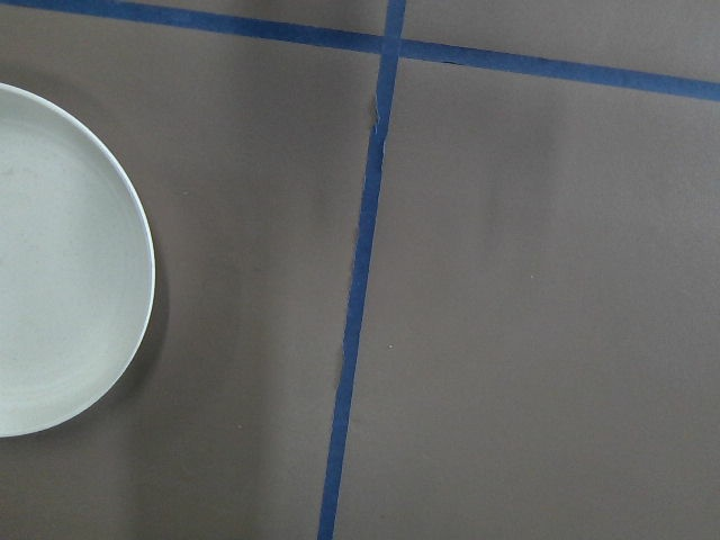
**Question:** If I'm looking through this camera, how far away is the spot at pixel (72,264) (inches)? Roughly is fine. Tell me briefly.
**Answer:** The spot at pixel (72,264) is at a depth of 12in.

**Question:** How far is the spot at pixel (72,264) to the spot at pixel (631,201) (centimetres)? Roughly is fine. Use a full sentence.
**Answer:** The actual distance between the spot at pixel (72,264) and the spot at pixel (631,201) is close to 34cm.

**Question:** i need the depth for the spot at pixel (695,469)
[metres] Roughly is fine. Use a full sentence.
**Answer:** The spot at pixel (695,469) lies at roughly 0.34m from the camera.

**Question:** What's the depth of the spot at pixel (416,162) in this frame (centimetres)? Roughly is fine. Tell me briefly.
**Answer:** The spot at pixel (416,162) is at a depth of 31cm.

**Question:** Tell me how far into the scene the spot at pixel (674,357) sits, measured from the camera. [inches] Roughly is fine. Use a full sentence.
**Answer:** The z-distance from the camera to the spot at pixel (674,357) is 13in.

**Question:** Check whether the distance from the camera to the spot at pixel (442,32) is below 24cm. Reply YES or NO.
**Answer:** NO

